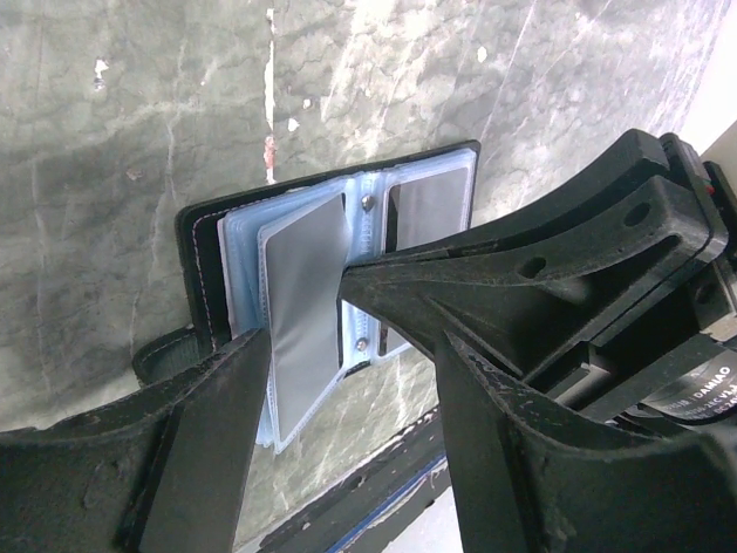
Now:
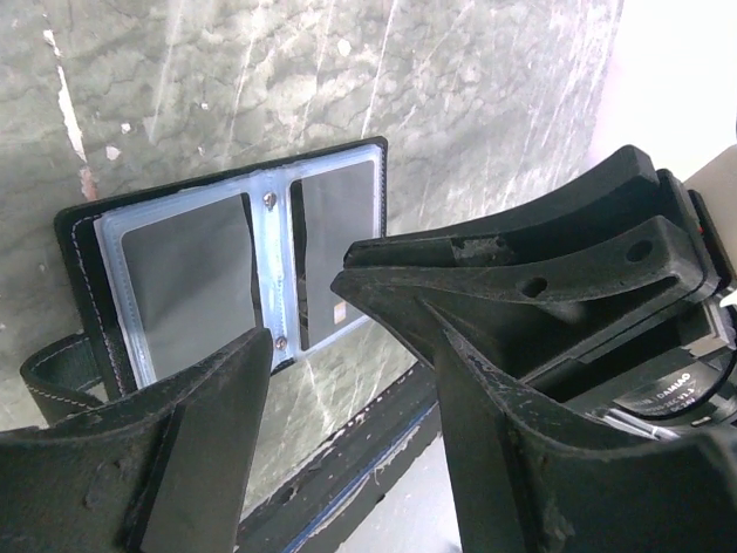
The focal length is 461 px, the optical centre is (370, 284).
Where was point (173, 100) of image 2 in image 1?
[346, 84]
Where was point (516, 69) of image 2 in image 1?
[613, 95]
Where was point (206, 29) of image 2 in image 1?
[382, 23]
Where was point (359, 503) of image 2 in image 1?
[412, 503]
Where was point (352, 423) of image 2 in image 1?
[420, 421]
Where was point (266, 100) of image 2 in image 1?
[414, 94]
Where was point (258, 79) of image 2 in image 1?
[411, 74]
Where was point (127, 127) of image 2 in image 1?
[307, 102]
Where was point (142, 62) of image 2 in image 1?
[330, 46]
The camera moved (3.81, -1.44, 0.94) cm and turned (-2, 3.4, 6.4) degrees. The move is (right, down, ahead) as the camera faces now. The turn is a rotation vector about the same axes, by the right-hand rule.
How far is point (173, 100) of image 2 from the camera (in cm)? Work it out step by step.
In image 1: (346, 84)
Lens distortion: small
Without the rotation = (346, 84) rotated by (2, -3.4, -6.4) degrees = (294, 69)
Disparity in x = 294 - 173 = 121 px
Pixels from centre = 294 - 370 = -76 px
Depth = (focal length * move right - pixels from centre * move ahead) / disparity = (461 * 3.81 - (-76) * 0.94) / 121 = (1756.41 - (-71.44)) / 121 = 1827.85 / 121 = 15.1 cm
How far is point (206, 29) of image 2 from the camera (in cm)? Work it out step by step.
In image 1: (382, 23)
Lens distortion: small
Without the rotation = (382, 23) rotated by (2, -3.4, -6.4) degrees = (324, 3)
Disparity in x = 324 - 206 = 118 px
Pixels from centre = 324 - 370 = -46 px
Depth = (focal length * move right - pixels from centre * move ahead) / disparity = (461 * 3.81 - (-46) * 0.94) / 118 = (1756.41 - (-43.24)) / 118 = 1799.65 / 118 = 15.3 cm
